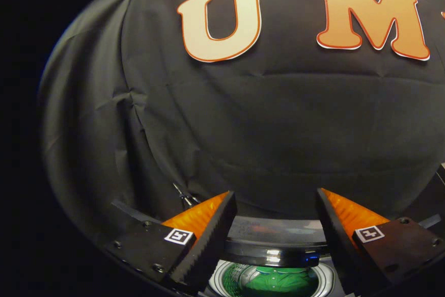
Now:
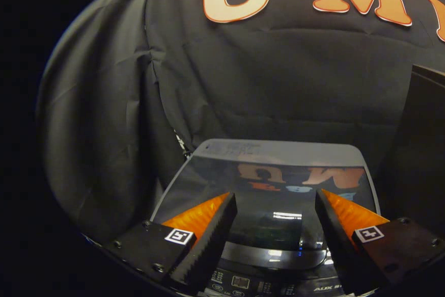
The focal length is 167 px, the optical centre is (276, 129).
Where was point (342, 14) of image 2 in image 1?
[352, 51]
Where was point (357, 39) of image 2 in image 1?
[368, 85]
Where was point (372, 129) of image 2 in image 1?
[376, 176]
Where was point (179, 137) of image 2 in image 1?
[174, 183]
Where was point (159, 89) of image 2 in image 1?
[146, 136]
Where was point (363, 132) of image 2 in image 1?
[366, 180]
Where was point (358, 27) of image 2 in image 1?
[370, 69]
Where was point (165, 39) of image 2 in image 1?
[145, 79]
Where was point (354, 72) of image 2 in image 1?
[362, 123]
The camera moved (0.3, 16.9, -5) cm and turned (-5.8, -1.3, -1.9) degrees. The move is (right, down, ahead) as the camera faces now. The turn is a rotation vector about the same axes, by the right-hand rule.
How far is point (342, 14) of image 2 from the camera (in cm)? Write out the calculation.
In image 1: (352, 51)
Lens distortion: too large to triangulate
Estimated depth ≈ 39.3 cm
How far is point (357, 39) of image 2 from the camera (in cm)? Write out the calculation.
In image 1: (368, 85)
Lens distortion: too large to triangulate
Estimated depth ≈ 43.8 cm
